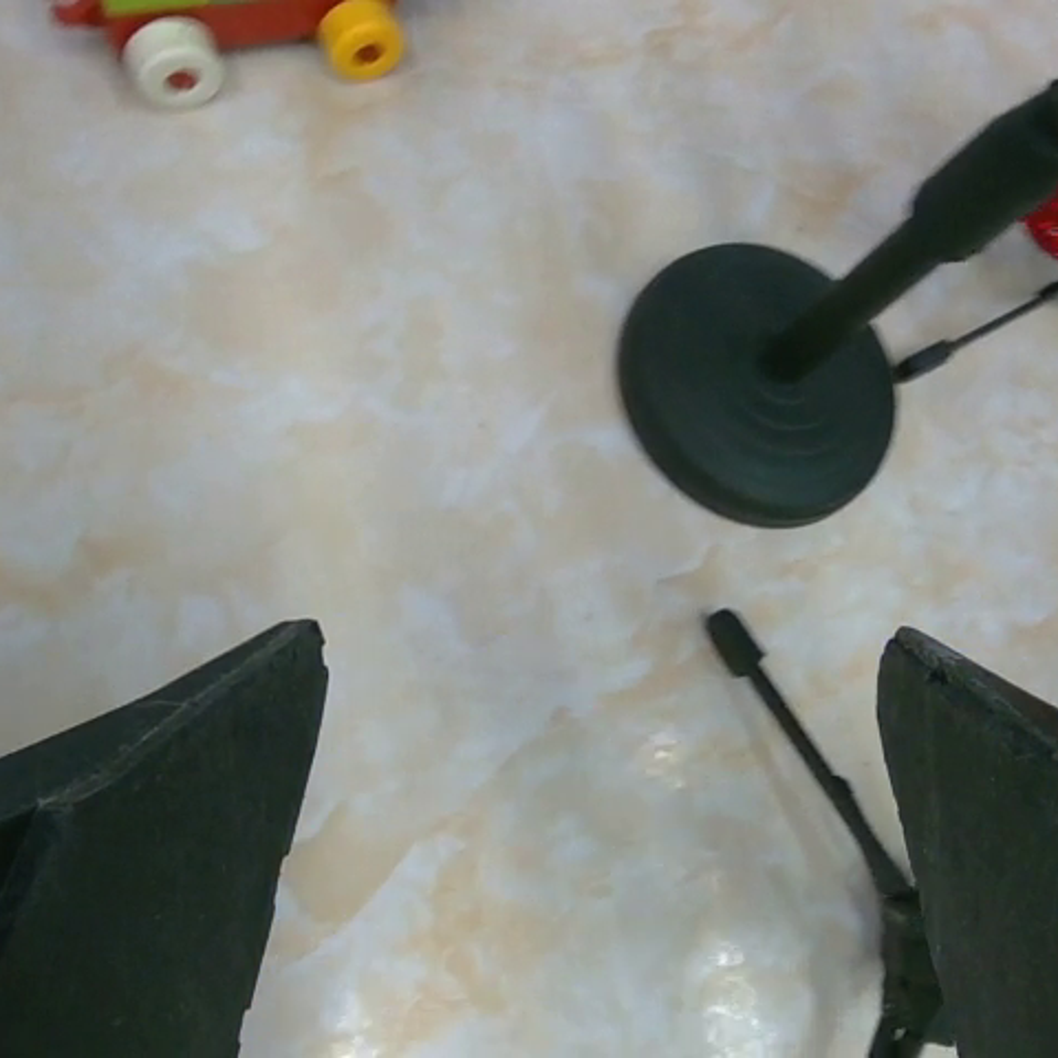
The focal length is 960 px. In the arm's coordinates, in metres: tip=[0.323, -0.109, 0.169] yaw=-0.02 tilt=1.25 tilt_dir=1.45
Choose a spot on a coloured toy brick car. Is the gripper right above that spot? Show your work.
Coloured toy brick car: pixel (175, 71)
Where the gripper would land: (442, 765)
Error right in the picture ≈ -0.104 m
Error up in the picture ≈ 0.213 m
Picture right, in the arm's axes = (cos(yaw), sin(yaw)) = (cos(-0.02), sin(-0.02)) = (1.000, -0.020)
Picture up, in the arm's axes = (-sin(yaw), cos(yaw)) = (0.020, 1.000)
Move = error right × picture right + error up × picture up = -0.104 × (1.000, -0.020) + 0.213 × (0.020, 1.000) = (-0.100, 0.215) m
Goal = tip + move = (0.323, -0.109) + (-0.100, 0.215) = (0.223, 0.106) m
Length of the move = √((-0.100)² + 0.215²) = 0.237 m
Lined up (within 0.02 m)? 0.237 ≥ 0.02, so no
